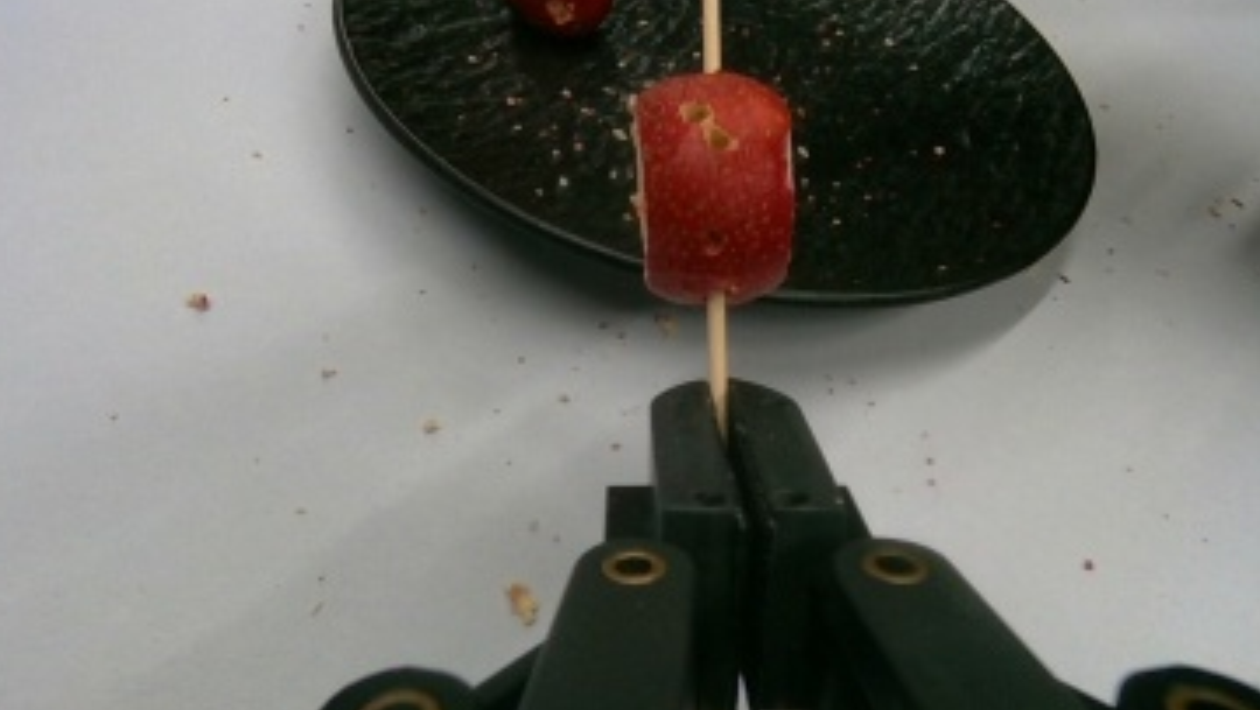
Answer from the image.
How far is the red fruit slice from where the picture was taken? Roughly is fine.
~91 mm.
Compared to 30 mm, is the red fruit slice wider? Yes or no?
No.
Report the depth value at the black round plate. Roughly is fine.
~213 mm.
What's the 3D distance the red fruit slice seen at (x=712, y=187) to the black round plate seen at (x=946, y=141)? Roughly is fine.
~153 mm.
